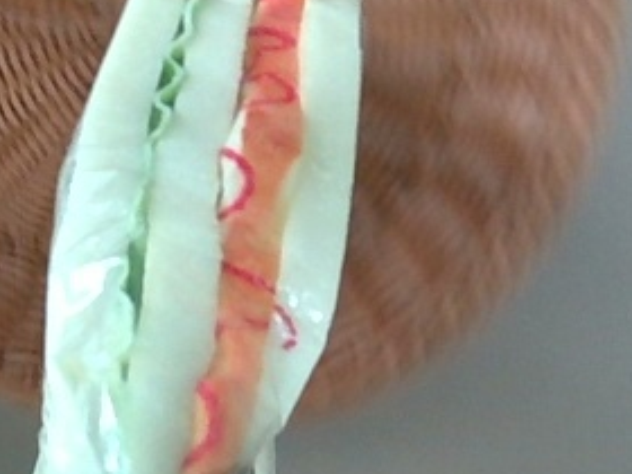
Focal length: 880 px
Prompt: Estimate the distance between the camera and the surface at (93, 369). Use inches. Roughly is fine.
Response: around 5 inches

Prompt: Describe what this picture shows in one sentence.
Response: A wrapped sandwich, which looks like a toy, with pale bread, a green frilly layer and an orange filling with red squiggles is held up close to the camera above a brown woven basket on a grey surface.

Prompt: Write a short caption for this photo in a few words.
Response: Wrapped sandwich above a woven basket

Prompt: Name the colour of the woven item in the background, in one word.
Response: Brown

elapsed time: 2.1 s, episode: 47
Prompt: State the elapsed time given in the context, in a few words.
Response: 2.1 s

Prompt: Which has more distance from the camera: the surface at (127, 179) or the surface at (369, 466)?
Response: the surface at (369, 466)

Prompt: How far does the camera sit from the surface at (163, 350), in inches? Roughly is fine.
Response: around 5 inches

Prompt: Does the surface at (587, 405) appear deeper in the image than the sandwich at (195, 301)? (yes/no)
Response: yes

